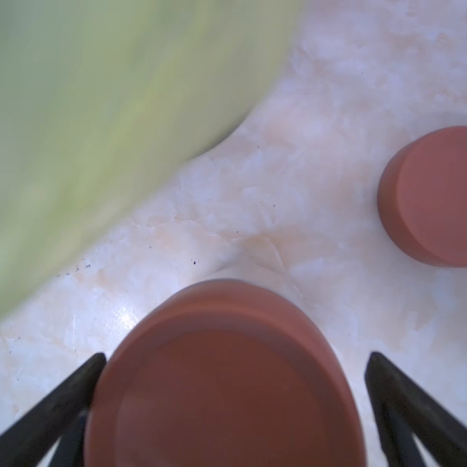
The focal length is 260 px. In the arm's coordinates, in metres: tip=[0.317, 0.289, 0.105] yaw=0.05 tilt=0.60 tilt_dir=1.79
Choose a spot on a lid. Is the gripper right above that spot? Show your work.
Lid: at (459, 193)
Where the gripper would land: (237, 372)
Error right in the picture ≈ 0.125 m
Error up in the picture ≈ 0.075 m
Picture right, in the arm's axes = (cos(yaw), sin(yaw)) = (cos(0.05), sin(0.05)) = (0.999, 0.050)
Picture up, in the arm's axes = (-sin(yaw), cos(yaw)) = (-0.050, 0.999)
Move = error right * picture right + error up * picture up = 0.125 * (0.999, 0.050) + 0.075 * (-0.050, 0.999) = (0.121, 0.081) m
New position = tip + move = (0.317, 0.289) + (0.121, 0.081) = (0.438, 0.370) m
Length of the move = sqrt(0.121^2 + 0.081^2) = 0.146 m
Lined up (within 0.02 m)? 0.146 >= 0.02, so no
